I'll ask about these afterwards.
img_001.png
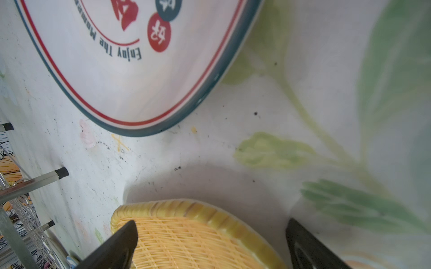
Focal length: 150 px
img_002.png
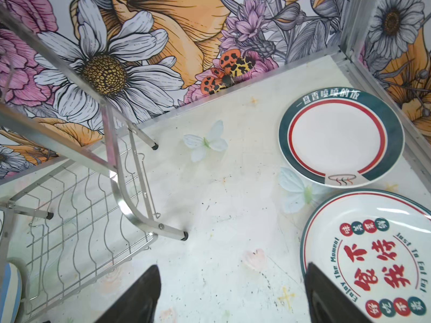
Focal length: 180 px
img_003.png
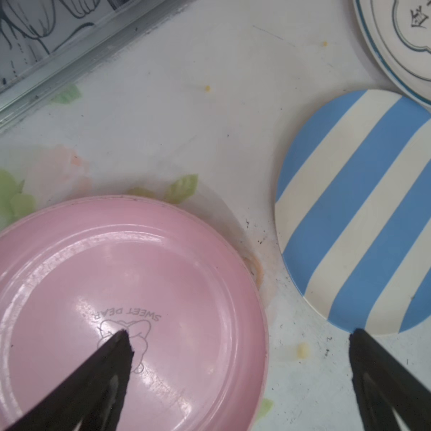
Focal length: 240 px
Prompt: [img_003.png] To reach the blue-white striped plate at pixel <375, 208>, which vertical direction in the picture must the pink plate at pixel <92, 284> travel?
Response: Up.

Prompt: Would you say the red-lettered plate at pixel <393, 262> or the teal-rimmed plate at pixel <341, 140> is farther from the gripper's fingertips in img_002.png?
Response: The teal-rimmed plate.

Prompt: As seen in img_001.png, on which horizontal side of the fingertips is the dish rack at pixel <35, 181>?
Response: Left.

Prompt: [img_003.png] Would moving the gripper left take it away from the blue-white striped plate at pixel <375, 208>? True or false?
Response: True.

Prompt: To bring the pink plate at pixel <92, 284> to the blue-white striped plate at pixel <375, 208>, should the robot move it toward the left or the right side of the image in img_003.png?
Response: Right.

